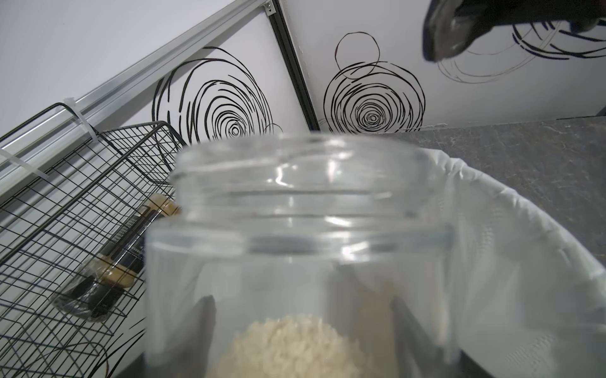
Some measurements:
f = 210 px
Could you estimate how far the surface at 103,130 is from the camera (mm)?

275 millimetres from the camera.

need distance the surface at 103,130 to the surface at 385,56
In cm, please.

62.1 centimetres or so.

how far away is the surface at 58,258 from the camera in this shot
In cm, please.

Roughly 25.3 centimetres from the viewpoint.

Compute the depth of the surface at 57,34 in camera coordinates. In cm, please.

Close to 25.7 centimetres.

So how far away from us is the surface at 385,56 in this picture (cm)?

56.3 centimetres or so.

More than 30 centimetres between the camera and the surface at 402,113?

Yes.

